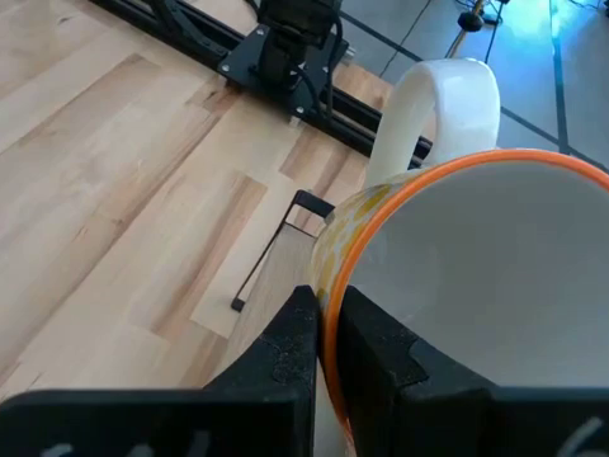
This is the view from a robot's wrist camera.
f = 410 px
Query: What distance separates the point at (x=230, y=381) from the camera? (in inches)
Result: 2.3 inches.
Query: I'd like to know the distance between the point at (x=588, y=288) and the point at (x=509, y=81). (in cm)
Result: 262.3 centimetres.
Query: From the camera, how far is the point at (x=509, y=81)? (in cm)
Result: 235.4 centimetres.
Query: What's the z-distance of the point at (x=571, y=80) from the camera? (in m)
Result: 2.669 metres.
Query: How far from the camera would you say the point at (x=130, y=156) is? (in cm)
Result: 42.4 centimetres.
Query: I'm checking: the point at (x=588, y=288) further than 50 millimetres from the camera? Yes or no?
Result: Yes.
